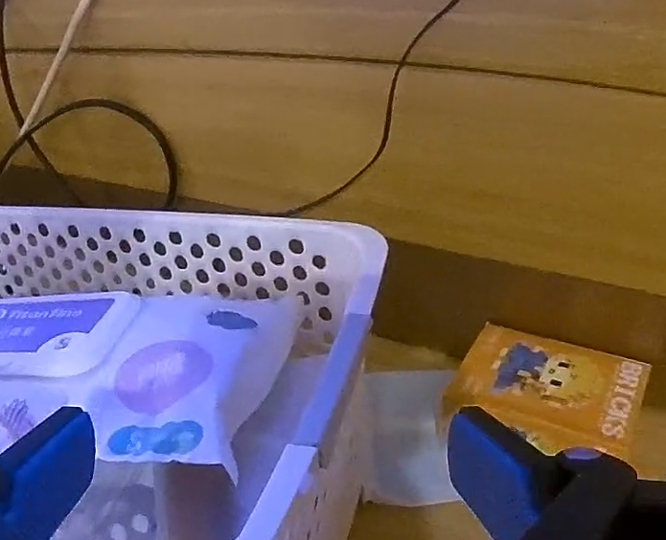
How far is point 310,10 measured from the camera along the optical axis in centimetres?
40.1

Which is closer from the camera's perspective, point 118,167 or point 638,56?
point 638,56

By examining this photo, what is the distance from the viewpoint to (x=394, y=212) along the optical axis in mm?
446

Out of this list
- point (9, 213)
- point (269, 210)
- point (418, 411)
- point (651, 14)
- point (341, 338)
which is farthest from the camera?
point (269, 210)

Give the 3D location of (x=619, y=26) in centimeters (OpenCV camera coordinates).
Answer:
(14.2, -11.7, 31.6)

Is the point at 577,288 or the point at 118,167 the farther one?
the point at 118,167

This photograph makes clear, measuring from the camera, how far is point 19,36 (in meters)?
0.541

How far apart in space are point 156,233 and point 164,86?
0.544 ft

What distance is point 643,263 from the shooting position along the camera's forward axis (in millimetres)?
376

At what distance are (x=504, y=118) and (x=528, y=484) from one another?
305mm

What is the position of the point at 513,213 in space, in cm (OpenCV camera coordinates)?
(10.4, -3.2, 40.2)

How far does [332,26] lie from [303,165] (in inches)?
3.87

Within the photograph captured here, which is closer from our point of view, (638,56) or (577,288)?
(638,56)

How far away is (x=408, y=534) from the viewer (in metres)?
0.373

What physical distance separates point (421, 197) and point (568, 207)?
92 mm

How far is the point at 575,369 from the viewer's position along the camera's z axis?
405 millimetres

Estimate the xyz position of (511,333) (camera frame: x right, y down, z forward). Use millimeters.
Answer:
(111, 40, 436)

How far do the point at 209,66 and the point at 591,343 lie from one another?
0.995 feet

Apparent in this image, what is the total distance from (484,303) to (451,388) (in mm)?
71

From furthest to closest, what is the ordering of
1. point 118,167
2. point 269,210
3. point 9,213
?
point 118,167 → point 269,210 → point 9,213

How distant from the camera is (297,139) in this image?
0.453 metres

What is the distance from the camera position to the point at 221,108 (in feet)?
1.551

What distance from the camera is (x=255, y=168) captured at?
48.5 centimetres
